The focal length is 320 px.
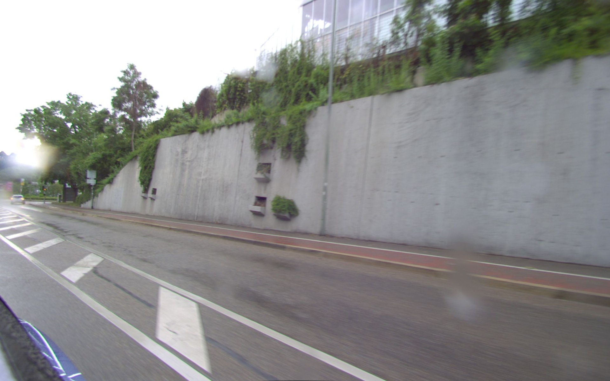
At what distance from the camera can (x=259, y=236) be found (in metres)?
13.2

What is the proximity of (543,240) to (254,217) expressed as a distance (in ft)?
32.1

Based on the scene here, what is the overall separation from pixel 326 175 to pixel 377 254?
3260 millimetres

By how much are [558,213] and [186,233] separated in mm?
15303

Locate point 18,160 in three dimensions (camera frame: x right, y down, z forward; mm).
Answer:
(-38609, -3836, 43482)

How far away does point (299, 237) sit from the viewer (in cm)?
1157

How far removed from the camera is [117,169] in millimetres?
31942

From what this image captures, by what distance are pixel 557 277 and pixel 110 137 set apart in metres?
27.9

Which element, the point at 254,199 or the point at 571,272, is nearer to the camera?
the point at 571,272

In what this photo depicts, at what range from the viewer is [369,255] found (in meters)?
9.46

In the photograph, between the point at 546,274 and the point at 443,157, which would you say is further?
the point at 443,157

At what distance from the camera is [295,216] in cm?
1189

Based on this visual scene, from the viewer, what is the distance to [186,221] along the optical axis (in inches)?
714

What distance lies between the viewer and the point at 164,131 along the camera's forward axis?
1288 inches

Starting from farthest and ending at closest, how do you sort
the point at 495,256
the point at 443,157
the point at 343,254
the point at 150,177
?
the point at 150,177 > the point at 343,254 > the point at 443,157 > the point at 495,256

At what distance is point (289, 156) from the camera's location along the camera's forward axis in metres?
12.5

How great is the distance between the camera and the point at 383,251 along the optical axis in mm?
9152

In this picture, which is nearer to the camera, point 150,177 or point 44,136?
point 150,177

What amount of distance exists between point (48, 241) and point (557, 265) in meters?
17.0

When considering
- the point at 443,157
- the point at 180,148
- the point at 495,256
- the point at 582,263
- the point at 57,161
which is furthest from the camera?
the point at 57,161

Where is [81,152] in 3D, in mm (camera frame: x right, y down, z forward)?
(-26417, -4385, 38307)

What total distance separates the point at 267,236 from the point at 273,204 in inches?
50.7

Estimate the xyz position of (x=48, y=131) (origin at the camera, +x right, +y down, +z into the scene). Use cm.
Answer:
(-3169, -713, 3992)
